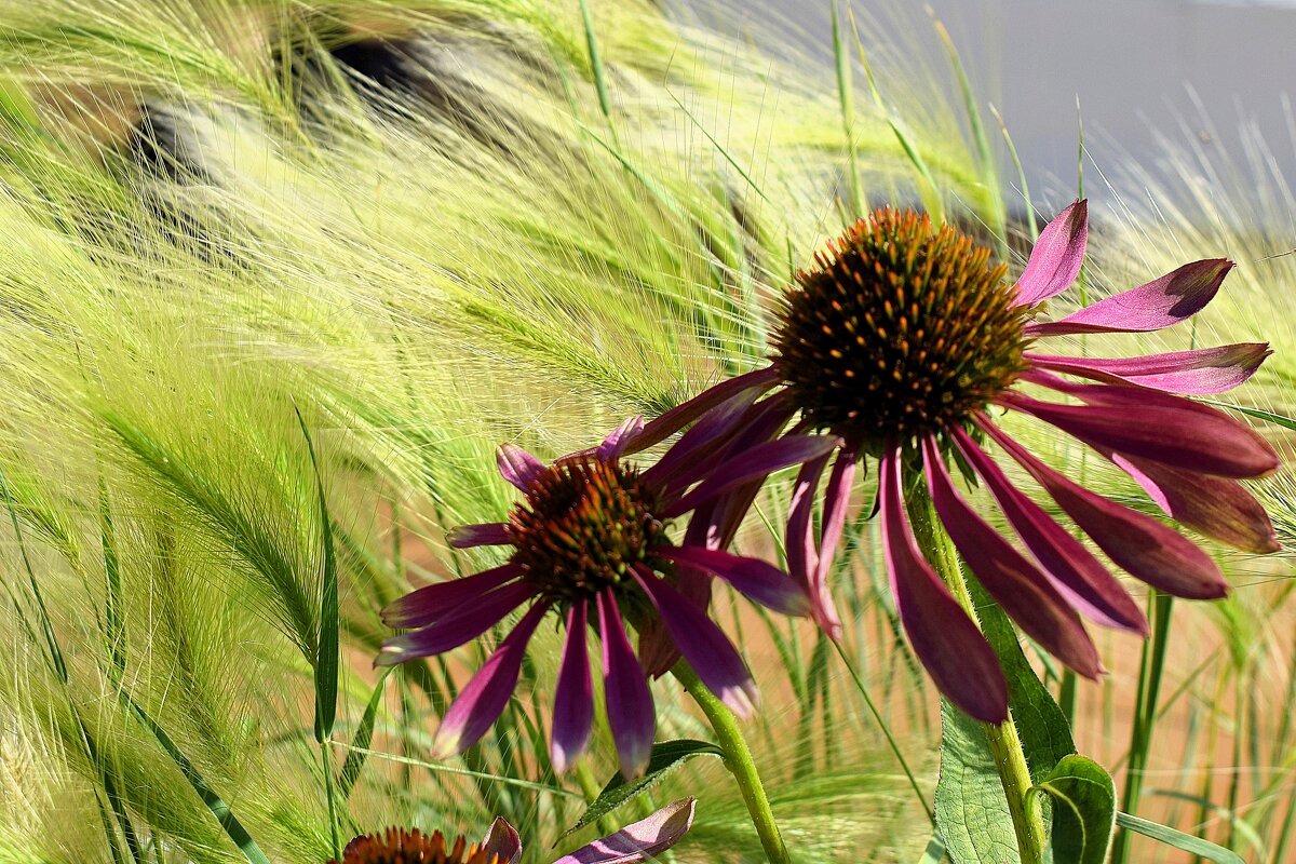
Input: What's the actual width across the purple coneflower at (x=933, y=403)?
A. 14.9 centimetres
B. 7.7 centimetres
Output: B
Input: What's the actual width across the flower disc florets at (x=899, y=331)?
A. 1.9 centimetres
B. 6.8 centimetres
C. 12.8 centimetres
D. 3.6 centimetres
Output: D
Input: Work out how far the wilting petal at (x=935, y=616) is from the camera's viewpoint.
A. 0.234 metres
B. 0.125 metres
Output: A
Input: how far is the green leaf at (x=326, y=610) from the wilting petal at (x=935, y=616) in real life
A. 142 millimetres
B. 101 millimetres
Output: B
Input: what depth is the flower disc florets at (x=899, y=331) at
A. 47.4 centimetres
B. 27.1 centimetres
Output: B
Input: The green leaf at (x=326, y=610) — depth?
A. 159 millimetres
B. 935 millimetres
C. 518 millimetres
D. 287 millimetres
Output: D
